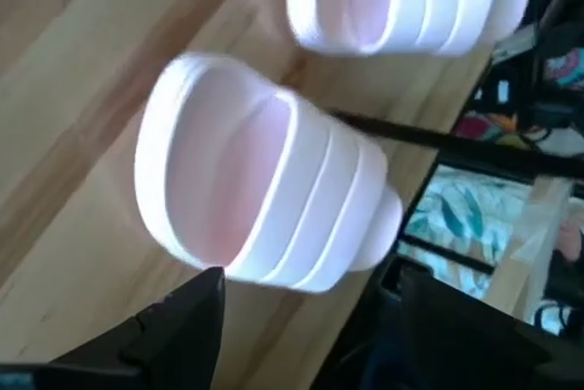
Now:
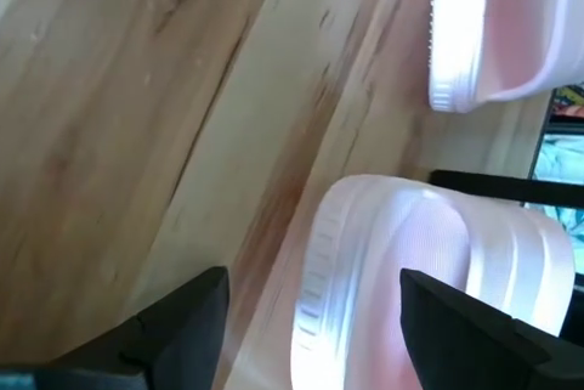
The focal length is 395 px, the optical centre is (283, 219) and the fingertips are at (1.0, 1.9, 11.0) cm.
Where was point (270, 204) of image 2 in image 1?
[141, 60]
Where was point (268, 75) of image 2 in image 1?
out of view
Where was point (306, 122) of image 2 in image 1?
[188, 9]
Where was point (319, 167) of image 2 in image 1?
[196, 47]
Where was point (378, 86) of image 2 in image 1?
[260, 13]
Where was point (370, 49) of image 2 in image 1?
out of view
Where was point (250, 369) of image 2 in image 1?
[107, 182]
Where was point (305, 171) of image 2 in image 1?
[182, 44]
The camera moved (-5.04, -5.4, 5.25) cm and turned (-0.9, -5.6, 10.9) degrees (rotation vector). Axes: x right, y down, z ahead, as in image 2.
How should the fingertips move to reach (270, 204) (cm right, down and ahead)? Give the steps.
Same point in image 1: (141, 60)
Lens distortion: small
With the camera's turn undone = (141, 60) rotated by (0.9, 5.6, -10.9) degrees = (155, 84)
Shift in y = 84 - 204 = -120 px
Pixels from centre = 84 - 219 = -135 px
Depth = (focal length × move down - pixels from centre × move ahead) / shift = (395 × (-5.4) - (-135) × 5.25) / (-120) = (-2133 - (-708.75)) / (-120) = -1424.25 / (-120) = 11.9 cm
Right of the camera = (x - centre x) × depth / focal length = (270 - 283) × 11.9 / 395 = -0.4 cm
Down from the camera = (y - centre y) × depth / focal length = (204 - 219) × 11.9 / 395 = -0.5 cm
From the fingertips = (right, down, depth) - fingertips = (-0.4, -0.5, 11.9) - (1.0, 1.9, 11.0) = (-1.4, -2.4, 0.9) cm
Between the fingers? no
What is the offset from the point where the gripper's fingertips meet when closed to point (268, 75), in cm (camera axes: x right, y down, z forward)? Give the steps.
Same point in image 1: out of view, so can't triangulate
Depth by eye ≈ 10.4 cm
Right of the camera = (x - centre x) × depth / focal length = (268 - 283) × 10.4 / 395 = -0.4 cm
Down from the camera = (y - centre y) × depth / focal length = (75 - 219) × 10.4 / 395 = -3.8 cm
From the fingertips = (right, down, depth) - fingertips = (-0.4, -3.8, 10.4) - (1.0, 1.9, 11.0) = (-1.4, -5.7, -0.6) cm
Between the fingers? no
